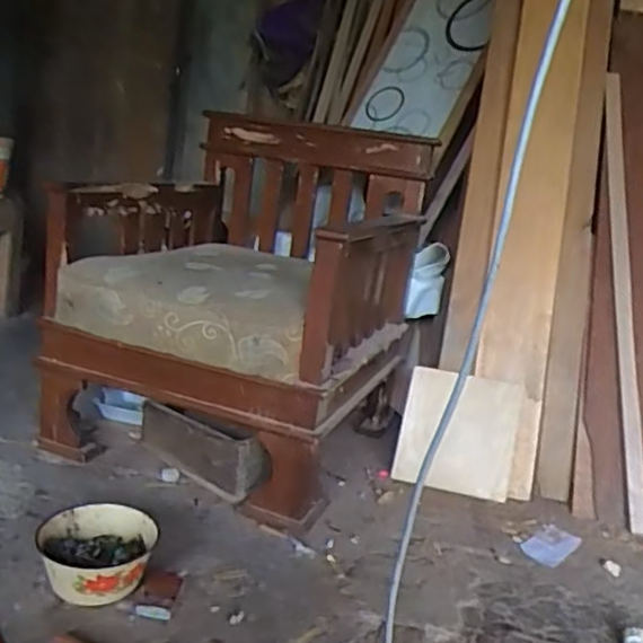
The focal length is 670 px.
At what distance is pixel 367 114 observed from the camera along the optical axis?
2.082 m

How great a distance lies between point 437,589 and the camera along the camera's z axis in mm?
1178

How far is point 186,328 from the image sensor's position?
1248mm

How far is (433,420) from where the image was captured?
1.629 meters

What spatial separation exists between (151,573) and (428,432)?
774 mm

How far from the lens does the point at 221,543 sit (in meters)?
1.218

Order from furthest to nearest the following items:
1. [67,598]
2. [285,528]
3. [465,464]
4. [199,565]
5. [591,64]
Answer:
[591,64] → [465,464] → [285,528] → [199,565] → [67,598]

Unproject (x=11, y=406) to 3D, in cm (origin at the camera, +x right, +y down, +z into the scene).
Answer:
(-75.3, 20.7, 162.3)

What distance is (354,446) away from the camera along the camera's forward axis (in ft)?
5.668

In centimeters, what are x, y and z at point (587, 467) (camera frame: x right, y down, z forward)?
(61.4, 33.7, 154.2)

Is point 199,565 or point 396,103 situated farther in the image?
point 396,103

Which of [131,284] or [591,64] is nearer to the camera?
[131,284]

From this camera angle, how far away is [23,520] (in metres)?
1.204

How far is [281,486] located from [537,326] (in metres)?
0.731

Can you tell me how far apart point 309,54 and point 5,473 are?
5.948 feet

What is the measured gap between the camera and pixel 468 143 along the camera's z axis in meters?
1.930

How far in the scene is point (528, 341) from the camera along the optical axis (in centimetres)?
159.8

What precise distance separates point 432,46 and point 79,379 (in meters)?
1.436

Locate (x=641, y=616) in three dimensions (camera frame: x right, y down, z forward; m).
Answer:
(0.562, 0.518, 1.174)

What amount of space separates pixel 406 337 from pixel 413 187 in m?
0.401

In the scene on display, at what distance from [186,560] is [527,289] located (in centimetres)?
99.6

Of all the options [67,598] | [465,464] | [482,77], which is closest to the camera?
[67,598]
